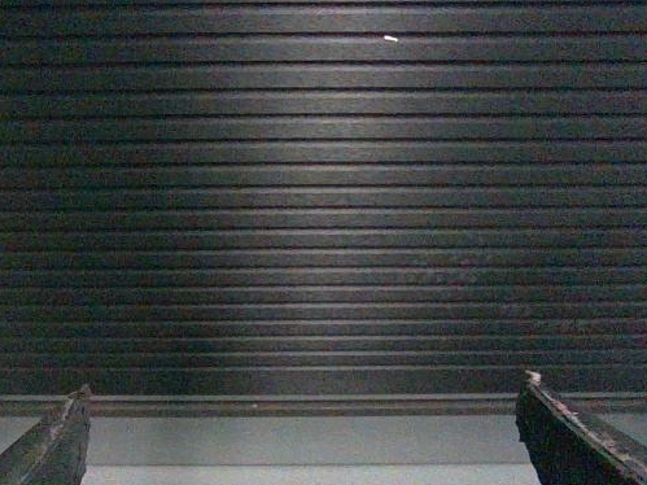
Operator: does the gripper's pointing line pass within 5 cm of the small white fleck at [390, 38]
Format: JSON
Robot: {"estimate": false}
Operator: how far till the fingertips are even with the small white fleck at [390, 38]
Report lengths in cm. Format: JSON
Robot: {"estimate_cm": 41.5}
